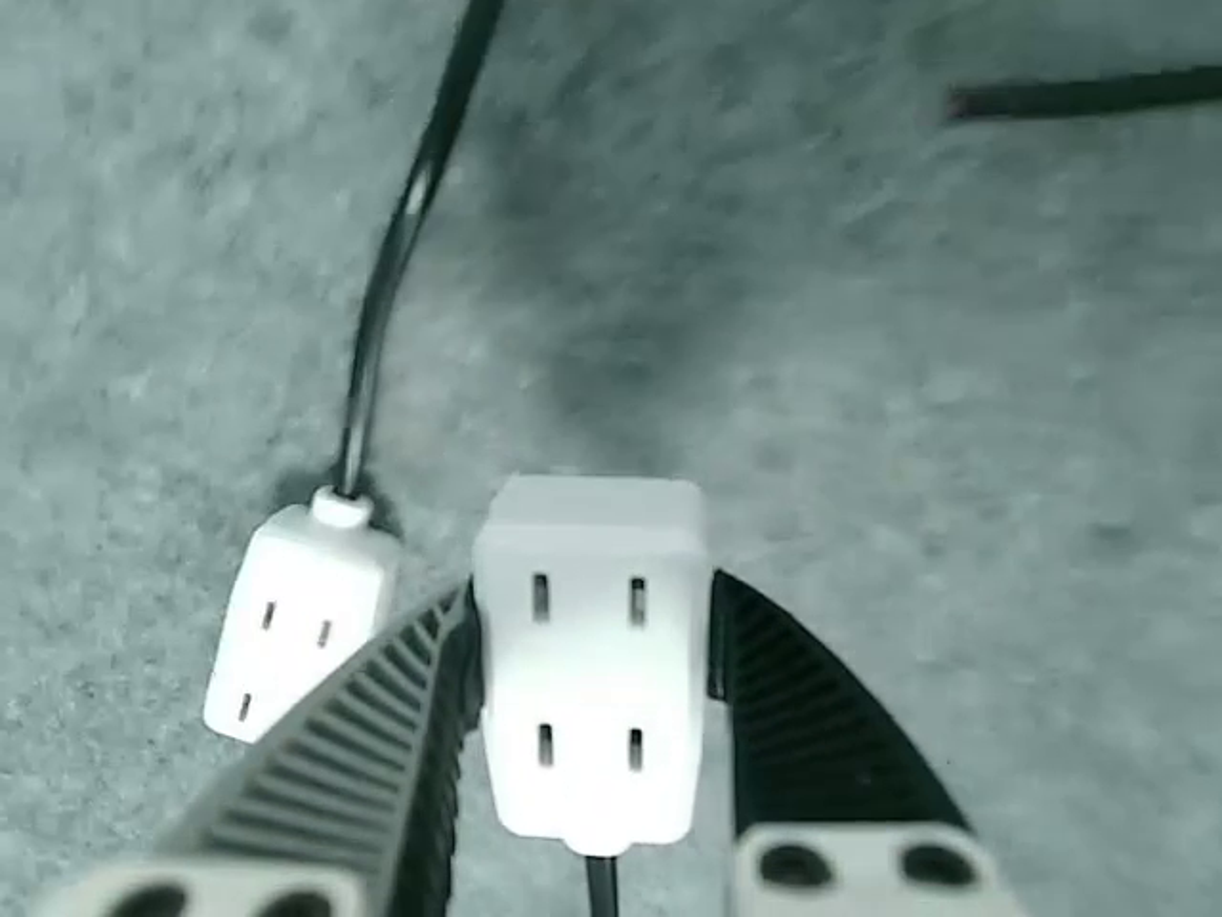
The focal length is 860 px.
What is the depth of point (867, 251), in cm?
16.1
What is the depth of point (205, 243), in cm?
16.7
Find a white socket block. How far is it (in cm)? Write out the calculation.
Pixel: (608, 600)
Edge pixels: (485, 663), (704, 668)
Size in pixels = √((704 - 485)² + (668 - 663)²) = 219 px
Real size ≈ 3.0 cm
Depth = focal length · real size / size in pixels = 860 · 3.0 / 219 = 11.8 cm
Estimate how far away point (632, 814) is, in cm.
12.5
